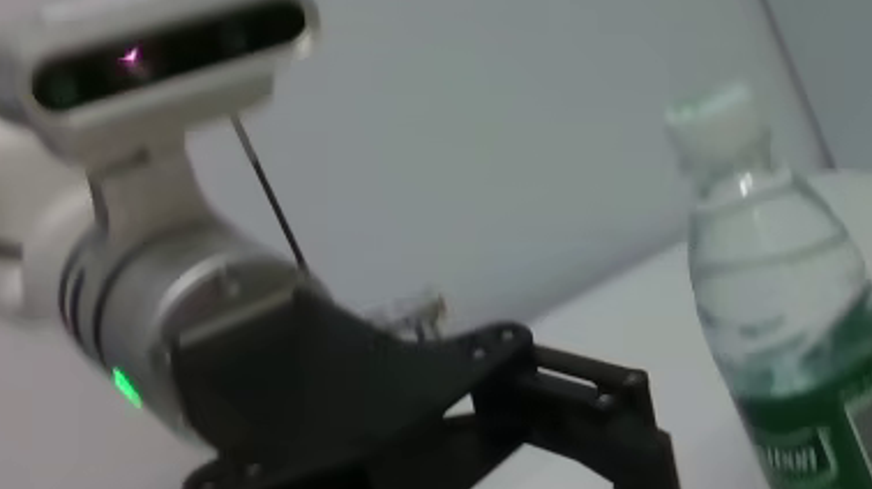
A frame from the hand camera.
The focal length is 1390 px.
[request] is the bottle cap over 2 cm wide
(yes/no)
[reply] yes
